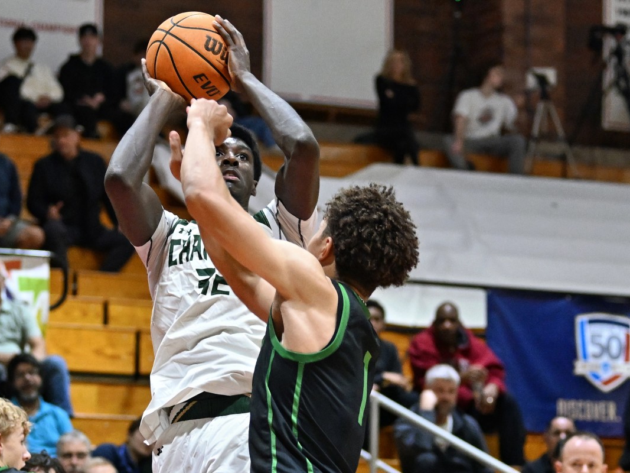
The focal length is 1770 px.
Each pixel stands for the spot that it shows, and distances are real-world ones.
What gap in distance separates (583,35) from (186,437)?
1583 cm

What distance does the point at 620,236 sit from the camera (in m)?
16.8

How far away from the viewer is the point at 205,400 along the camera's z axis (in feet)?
17.8

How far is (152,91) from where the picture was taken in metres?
5.68

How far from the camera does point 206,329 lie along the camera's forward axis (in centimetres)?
548

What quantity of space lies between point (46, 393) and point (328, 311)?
711 cm

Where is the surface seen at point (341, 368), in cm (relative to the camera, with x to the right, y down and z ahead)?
(6, 32, 426)

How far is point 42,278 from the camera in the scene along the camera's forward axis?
39.3 ft

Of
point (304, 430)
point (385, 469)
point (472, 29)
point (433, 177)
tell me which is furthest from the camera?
point (472, 29)

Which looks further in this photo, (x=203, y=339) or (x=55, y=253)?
(x=55, y=253)

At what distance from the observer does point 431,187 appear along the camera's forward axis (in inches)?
656

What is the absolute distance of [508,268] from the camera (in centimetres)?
1545

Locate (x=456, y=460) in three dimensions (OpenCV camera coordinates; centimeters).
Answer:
(84, 133, 1056)

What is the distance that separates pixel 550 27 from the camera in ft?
65.5

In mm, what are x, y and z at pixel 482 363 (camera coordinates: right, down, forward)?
(1195, 902, 12631)

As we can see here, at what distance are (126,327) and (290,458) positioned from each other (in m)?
8.96

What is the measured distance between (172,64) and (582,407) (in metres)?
8.80

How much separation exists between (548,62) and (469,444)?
10.4 metres

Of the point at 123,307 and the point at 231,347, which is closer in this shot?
the point at 231,347

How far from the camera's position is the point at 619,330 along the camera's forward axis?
14.2 m

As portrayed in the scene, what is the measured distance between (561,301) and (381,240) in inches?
391

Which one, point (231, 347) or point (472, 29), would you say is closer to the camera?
point (231, 347)

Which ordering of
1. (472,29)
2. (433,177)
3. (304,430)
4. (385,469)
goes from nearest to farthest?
(304,430) → (385,469) → (433,177) → (472,29)
